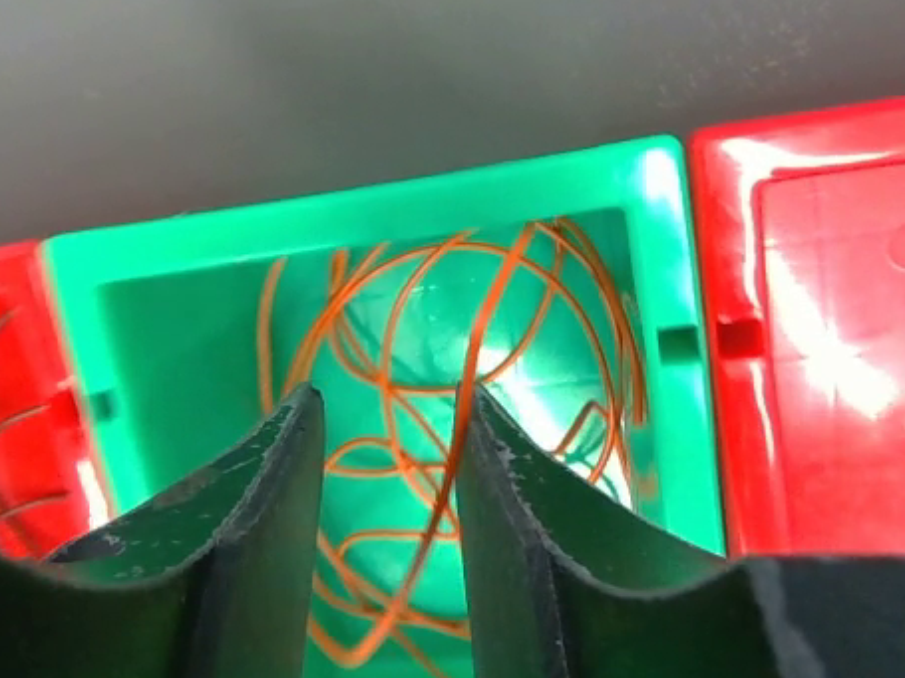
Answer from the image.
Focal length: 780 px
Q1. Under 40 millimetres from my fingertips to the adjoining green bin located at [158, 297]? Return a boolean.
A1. false

